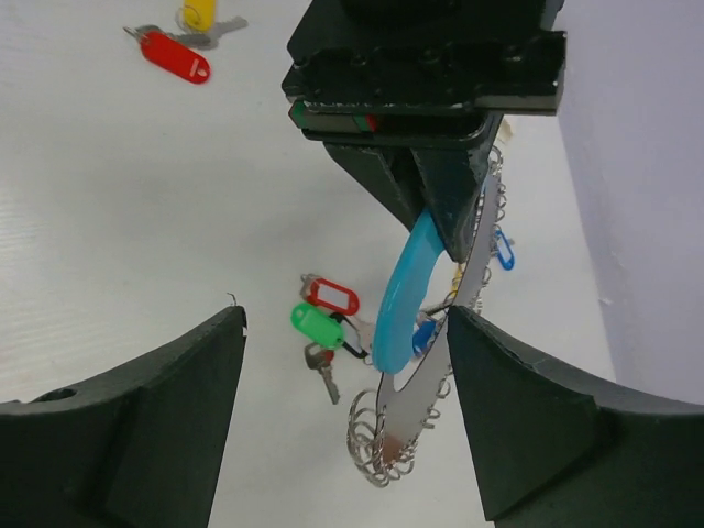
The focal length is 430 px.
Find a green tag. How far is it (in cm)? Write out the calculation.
Position in the image: (323, 330)
Edge pixels: (294, 310), (343, 344)
Size in the image = sqrt((343 - 294)**2 + (344 - 310)**2) = 60 px
Real size ~ 4.8 cm
Distance from the camera = focal length * real size / size in the image = 430 * 4.8 / 60 = 34.4 cm
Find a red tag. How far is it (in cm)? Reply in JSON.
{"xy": [162, 50], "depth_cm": 30.0}
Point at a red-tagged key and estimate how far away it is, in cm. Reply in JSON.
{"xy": [321, 292], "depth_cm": 34.0}
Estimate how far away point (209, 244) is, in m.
0.304
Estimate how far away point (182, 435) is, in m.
0.093
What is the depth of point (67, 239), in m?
0.258
